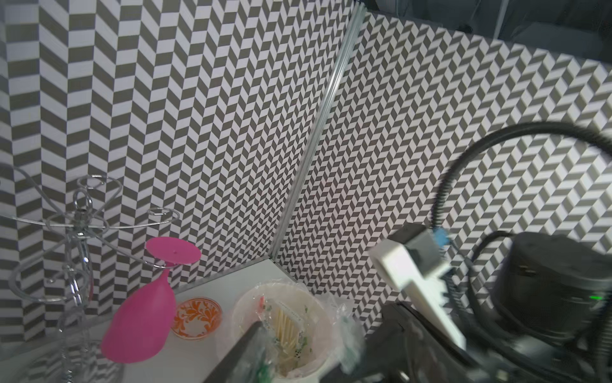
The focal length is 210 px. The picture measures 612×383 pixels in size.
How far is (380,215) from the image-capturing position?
68.8cm

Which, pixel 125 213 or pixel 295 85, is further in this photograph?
pixel 295 85

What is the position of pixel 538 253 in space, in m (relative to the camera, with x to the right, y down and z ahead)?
(0.159, 0.033, 0.159)

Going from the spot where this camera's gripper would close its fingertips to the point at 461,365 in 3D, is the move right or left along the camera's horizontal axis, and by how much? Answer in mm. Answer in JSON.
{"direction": "right", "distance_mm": 96}

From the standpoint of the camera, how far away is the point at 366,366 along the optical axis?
16.5cm

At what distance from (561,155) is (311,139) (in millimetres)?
647

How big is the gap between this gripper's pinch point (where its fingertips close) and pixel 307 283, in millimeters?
809

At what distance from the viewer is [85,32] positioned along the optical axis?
291 mm

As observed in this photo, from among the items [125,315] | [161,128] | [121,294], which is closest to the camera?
[125,315]

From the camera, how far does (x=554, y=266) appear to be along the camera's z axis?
0.485 feet

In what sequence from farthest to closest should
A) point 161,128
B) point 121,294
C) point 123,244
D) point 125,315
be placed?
point 121,294 → point 123,244 → point 161,128 → point 125,315

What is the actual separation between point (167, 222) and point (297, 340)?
0.395m

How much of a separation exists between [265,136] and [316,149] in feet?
0.709

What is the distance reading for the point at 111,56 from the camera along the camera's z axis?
31.8cm

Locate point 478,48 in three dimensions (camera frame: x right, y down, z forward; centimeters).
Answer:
(37.8, -36.2, 52.5)

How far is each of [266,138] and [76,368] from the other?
59.2 cm

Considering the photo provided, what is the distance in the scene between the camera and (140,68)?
1.138 feet

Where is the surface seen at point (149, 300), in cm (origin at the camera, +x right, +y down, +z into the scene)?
(-28.0, 14.2, 34.1)

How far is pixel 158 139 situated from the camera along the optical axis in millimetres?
413

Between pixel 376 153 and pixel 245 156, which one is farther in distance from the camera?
pixel 376 153

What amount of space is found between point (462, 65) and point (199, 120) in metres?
0.644

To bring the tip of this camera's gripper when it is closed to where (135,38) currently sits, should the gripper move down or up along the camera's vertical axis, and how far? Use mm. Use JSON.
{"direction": "up", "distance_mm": 289}

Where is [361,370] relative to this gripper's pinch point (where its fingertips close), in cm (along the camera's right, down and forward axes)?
(2.8, 6.9, 7.0)

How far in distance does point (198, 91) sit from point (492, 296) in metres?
0.543

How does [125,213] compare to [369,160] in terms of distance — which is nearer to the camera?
[125,213]

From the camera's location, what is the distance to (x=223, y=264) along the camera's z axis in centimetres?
73.7

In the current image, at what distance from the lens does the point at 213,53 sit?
16.23 inches
